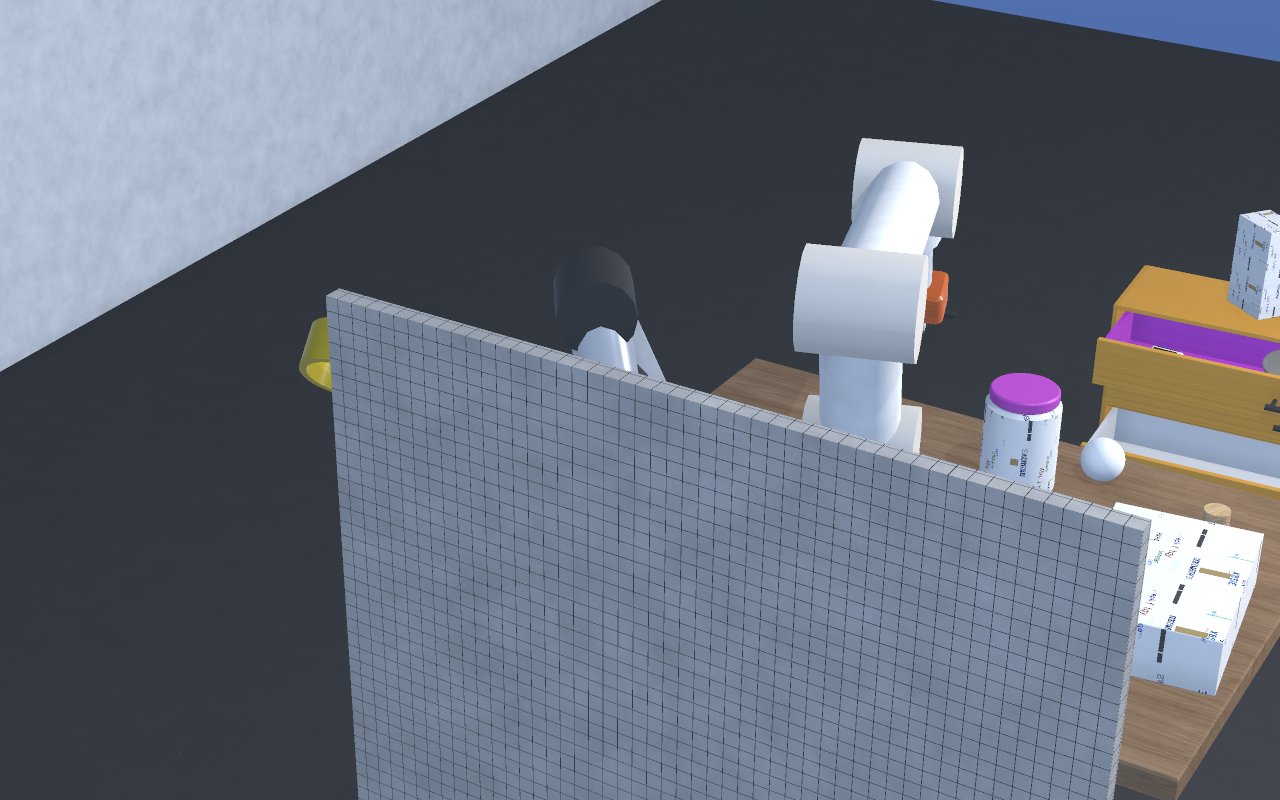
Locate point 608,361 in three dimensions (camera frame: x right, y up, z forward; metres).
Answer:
(-0.032, 0.039, 2.153)

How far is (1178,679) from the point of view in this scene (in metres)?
2.167

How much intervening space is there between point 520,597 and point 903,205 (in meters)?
0.629

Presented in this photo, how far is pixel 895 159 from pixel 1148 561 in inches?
22.00

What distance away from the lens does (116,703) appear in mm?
3557

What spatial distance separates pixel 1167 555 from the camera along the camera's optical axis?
2.275 m

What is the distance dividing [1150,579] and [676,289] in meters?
2.887

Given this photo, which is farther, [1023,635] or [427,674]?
[427,674]

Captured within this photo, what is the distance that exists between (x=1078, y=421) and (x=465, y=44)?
2.367 m

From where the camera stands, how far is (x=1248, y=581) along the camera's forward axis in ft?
7.400

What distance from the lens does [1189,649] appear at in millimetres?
2147

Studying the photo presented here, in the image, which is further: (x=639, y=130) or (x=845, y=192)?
(x=639, y=130)

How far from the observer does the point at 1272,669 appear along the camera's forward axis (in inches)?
144.67

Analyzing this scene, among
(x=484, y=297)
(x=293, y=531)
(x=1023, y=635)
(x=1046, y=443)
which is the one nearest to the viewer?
(x=1023, y=635)

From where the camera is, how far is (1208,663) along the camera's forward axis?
214.5 centimetres

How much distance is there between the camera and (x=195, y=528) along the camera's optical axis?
4.060m

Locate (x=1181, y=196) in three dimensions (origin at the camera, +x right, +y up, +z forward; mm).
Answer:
(1419, 533, 5598)
